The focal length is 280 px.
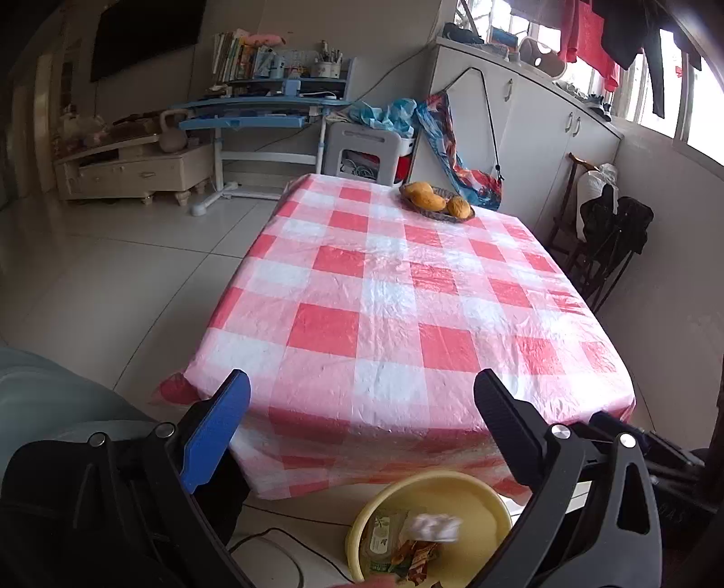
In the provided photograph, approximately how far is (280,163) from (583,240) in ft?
5.57

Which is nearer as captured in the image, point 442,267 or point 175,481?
point 175,481

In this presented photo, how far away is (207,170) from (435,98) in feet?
4.20

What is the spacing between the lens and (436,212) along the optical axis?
48.9 cm

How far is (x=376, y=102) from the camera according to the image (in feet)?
4.07

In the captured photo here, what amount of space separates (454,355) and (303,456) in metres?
0.18

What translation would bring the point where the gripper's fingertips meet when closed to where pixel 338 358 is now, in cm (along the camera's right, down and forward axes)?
(-1.6, 1.7, 8.7)

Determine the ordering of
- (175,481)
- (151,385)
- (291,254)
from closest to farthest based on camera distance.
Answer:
(175,481)
(291,254)
(151,385)

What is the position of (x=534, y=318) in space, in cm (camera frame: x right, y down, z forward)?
(21.9, 3.1, 30.1)

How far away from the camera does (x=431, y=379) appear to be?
0.705 feet

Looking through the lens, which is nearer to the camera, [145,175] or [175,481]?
[175,481]

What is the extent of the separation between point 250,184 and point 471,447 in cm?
176.3

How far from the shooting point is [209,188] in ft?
4.74

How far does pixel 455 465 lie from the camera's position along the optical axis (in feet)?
0.87

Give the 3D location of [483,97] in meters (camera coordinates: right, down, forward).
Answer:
(0.580, -0.915, 0.969)

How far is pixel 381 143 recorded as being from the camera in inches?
44.09

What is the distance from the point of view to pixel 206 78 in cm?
110.2

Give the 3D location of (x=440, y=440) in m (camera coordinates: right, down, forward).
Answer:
(0.062, 0.113, 0.187)

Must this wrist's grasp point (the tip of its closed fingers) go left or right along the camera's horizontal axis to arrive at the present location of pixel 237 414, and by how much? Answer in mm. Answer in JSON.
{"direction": "left", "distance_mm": 47}

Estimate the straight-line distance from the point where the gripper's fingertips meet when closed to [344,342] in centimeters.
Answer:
10.3

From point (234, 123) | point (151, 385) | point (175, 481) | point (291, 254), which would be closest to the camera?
point (175, 481)

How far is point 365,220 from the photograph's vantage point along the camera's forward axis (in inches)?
16.50

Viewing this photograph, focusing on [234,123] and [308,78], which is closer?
[234,123]

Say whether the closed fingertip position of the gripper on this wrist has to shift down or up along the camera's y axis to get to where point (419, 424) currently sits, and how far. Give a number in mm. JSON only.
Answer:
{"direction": "down", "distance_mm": 60}

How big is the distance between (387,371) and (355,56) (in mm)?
1563

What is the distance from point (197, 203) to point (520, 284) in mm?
1552

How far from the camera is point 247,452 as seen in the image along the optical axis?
22.6 centimetres
